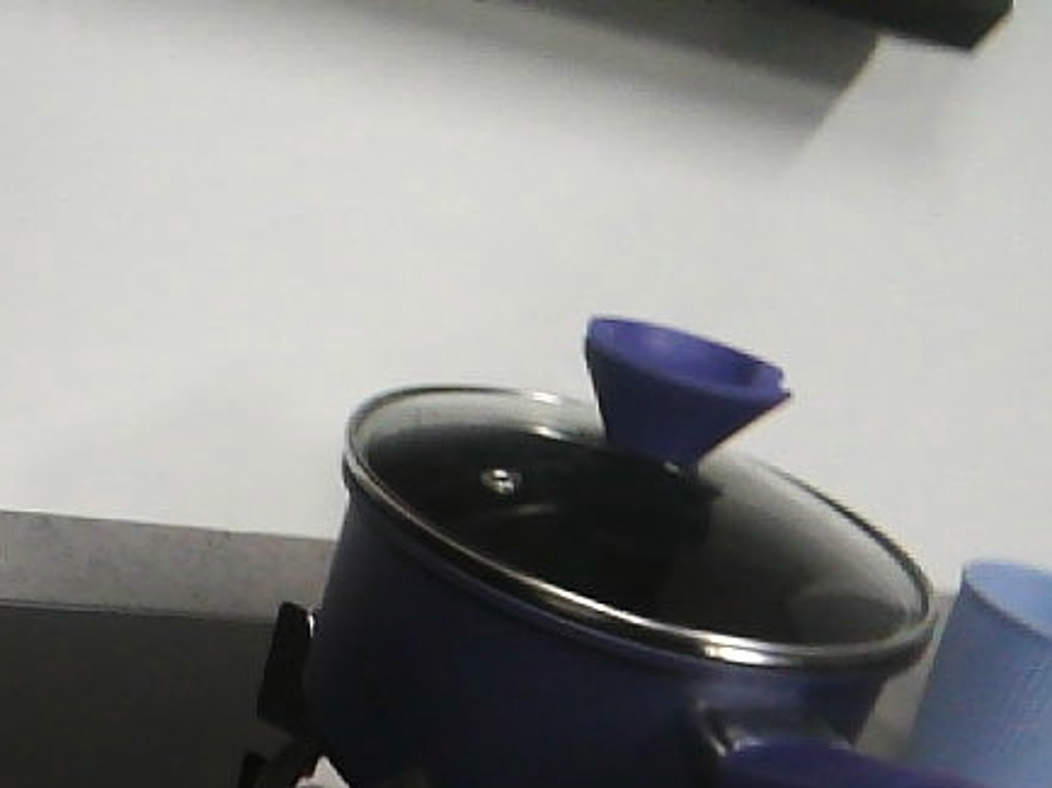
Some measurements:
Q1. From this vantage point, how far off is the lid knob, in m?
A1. Seen from the camera, the lid knob lies at a depth of 0.299 metres.

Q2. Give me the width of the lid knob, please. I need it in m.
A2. Side to side, the width of the lid knob is about 0.042 metres.

